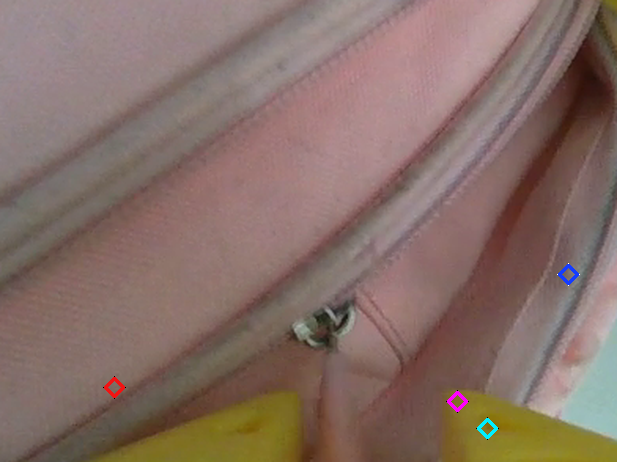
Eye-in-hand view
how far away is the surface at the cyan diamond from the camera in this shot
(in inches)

3.1 in

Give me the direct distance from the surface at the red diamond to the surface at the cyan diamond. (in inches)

1.9 in

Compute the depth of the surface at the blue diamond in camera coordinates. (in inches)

4.5 in

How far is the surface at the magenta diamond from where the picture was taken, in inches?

3.4 in

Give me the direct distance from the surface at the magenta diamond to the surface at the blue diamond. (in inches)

1.7 in

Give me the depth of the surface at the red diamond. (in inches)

3.3 in

